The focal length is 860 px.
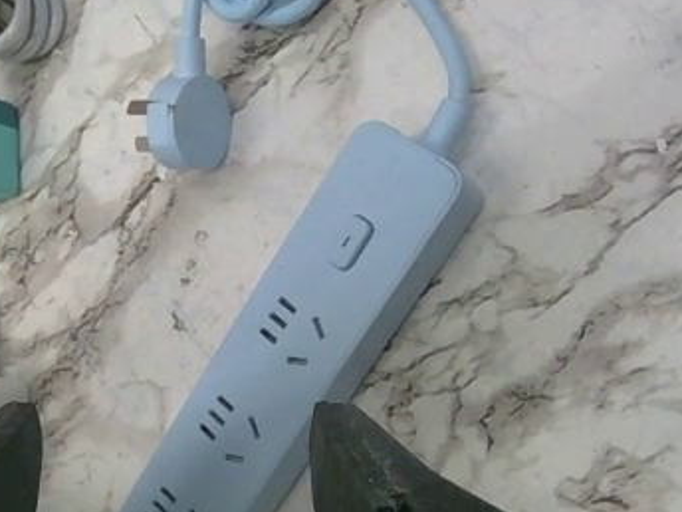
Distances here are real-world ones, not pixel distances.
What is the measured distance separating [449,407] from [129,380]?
0.138m

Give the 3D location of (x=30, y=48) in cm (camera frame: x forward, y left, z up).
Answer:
(38.9, 14.4, 9.6)

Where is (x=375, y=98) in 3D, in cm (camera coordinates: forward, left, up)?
(32.2, -1.1, 5.7)

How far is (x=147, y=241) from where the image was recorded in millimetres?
359

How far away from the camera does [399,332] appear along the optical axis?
1.003 feet

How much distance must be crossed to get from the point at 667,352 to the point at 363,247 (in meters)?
0.096

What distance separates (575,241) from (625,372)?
1.71 inches

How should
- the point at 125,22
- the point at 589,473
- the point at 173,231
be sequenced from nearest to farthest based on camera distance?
the point at 589,473 < the point at 173,231 < the point at 125,22

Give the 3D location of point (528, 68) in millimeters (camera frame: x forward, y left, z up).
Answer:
(299, -60, 61)

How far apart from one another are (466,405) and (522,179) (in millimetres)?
77

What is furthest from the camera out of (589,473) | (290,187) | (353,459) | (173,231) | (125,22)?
(125,22)

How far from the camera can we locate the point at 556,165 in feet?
0.955

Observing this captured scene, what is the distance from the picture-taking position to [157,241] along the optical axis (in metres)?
0.357

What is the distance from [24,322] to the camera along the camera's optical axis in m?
0.385

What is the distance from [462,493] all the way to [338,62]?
25.0cm

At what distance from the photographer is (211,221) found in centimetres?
34.6

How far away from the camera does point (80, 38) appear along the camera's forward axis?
392 millimetres

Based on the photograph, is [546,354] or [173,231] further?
[173,231]

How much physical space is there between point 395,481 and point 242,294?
236mm

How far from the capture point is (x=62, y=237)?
38.1cm

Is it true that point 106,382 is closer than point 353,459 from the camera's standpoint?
No

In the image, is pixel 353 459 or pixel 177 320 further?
pixel 177 320

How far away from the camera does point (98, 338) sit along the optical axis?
364mm
